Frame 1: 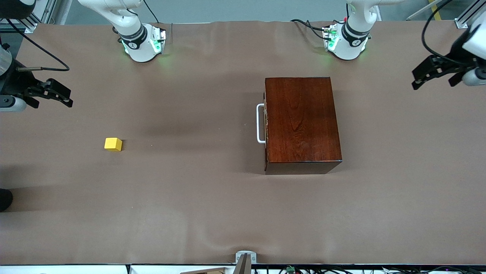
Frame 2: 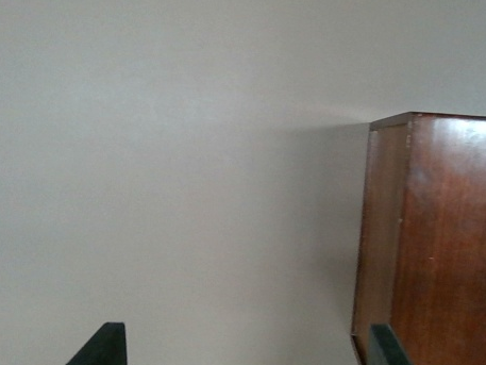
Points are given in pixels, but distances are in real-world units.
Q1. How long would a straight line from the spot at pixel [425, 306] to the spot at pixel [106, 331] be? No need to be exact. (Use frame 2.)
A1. 38 centimetres.

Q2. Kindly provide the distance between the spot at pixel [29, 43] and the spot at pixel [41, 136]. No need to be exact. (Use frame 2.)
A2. 14 centimetres.

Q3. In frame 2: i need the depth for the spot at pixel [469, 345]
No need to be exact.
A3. 42 centimetres.

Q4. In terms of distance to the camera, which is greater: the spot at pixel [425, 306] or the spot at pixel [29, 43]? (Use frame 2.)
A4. The spot at pixel [29, 43].

